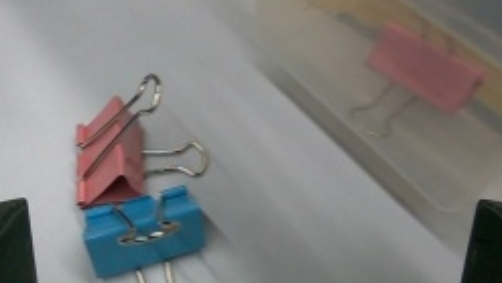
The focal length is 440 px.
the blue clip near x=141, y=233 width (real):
0.025 m
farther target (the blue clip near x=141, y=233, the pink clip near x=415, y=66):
the blue clip
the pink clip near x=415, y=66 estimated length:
0.033 m
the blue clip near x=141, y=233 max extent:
0.040 m
